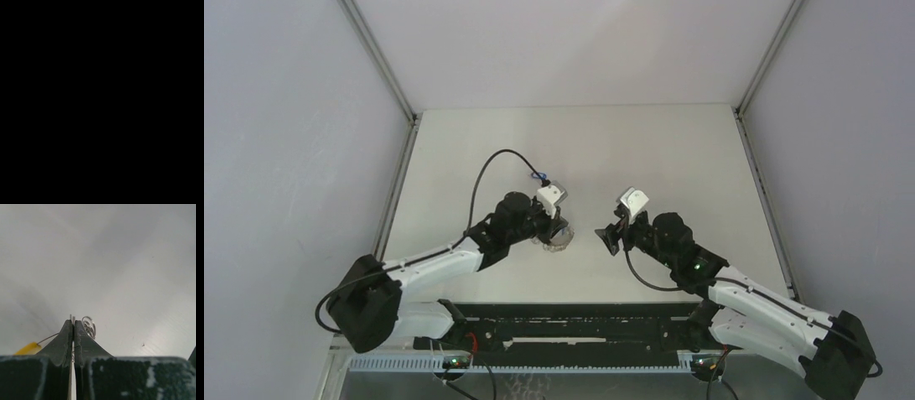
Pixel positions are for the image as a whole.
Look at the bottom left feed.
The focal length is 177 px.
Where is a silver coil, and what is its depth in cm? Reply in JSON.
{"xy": [89, 325], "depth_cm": 26.5}
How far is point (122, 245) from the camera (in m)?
0.307
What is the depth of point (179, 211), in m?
0.341
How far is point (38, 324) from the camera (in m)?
0.258
